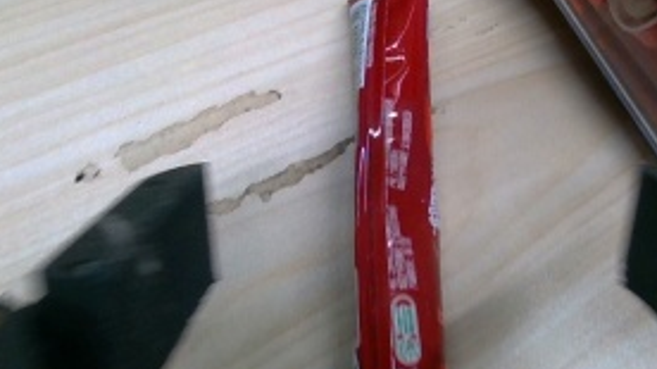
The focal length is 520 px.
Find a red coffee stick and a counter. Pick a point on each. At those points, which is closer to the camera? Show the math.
Red coffee stick: pixel (393, 217), depth ≈ 11.7 cm
Counter: pixel (48, 15), depth ≈ 14.9 cm
Compare the depths: 11.7 < 14.9
Closer to the camera: red coffee stick
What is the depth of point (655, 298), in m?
0.086
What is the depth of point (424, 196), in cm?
12.2
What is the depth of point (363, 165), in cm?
12.5
